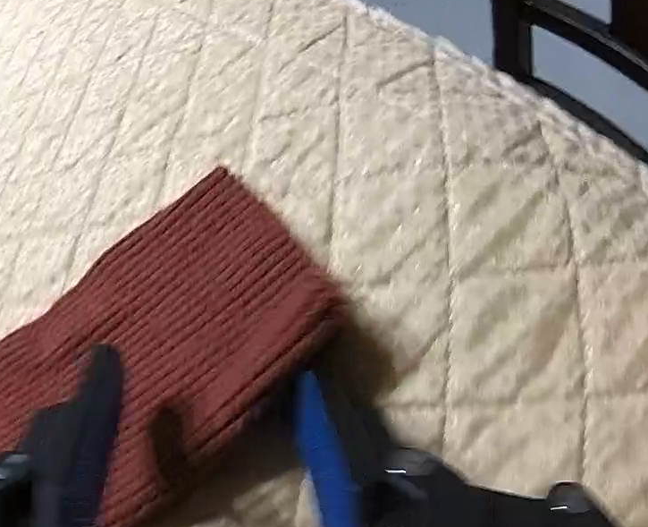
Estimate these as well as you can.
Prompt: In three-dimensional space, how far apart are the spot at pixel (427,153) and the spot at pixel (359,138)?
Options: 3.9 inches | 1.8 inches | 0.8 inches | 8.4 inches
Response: 0.8 inches

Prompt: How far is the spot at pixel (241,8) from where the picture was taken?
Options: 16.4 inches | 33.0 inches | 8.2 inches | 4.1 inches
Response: 8.2 inches

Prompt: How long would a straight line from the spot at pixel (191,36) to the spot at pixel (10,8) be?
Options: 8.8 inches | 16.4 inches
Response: 8.8 inches

